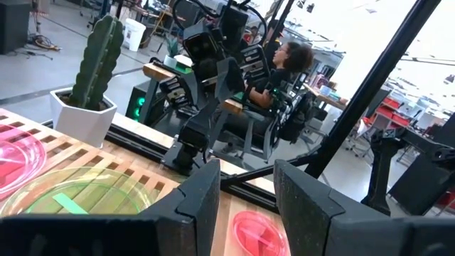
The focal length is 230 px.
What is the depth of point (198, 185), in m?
0.075
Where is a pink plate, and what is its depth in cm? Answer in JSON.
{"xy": [261, 240], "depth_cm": 59.5}
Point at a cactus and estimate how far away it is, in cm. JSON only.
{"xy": [104, 41], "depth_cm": 51.2}
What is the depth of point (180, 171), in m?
0.699
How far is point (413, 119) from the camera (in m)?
4.790
